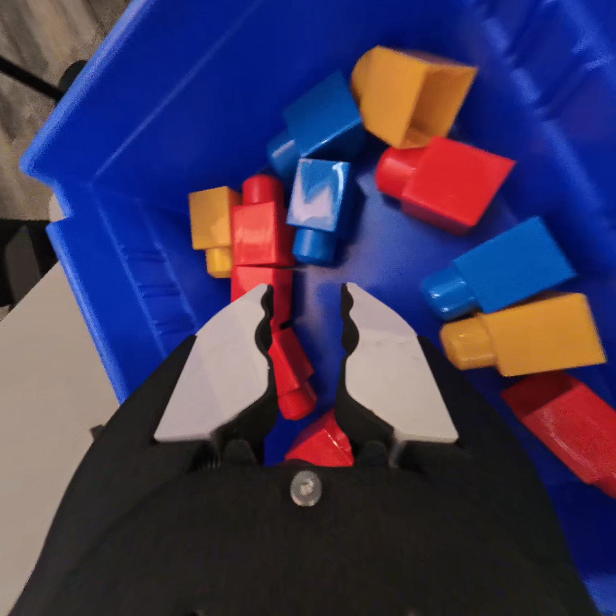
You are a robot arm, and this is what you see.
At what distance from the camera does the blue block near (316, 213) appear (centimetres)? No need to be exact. 15 cm
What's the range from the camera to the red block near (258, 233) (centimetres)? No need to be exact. 16 cm
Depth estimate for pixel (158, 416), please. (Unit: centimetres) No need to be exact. 7 cm
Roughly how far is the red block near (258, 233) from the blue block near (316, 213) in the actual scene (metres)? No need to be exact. 0.04 m
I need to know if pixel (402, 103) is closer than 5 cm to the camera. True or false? false
